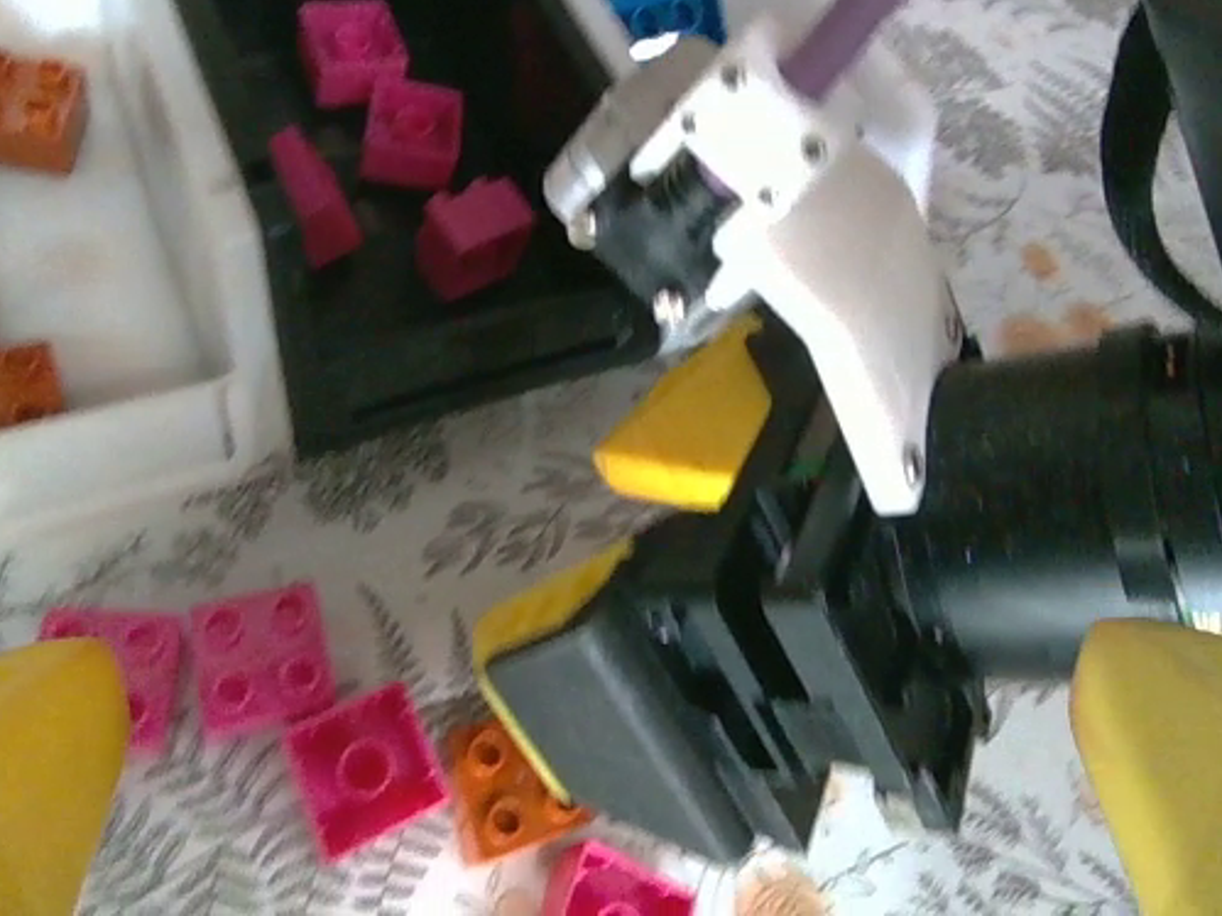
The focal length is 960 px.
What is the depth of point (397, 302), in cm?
32.0
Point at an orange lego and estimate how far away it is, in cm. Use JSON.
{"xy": [510, 792], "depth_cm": 23.7}
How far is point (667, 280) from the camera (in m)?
0.143
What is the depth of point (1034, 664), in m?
0.151
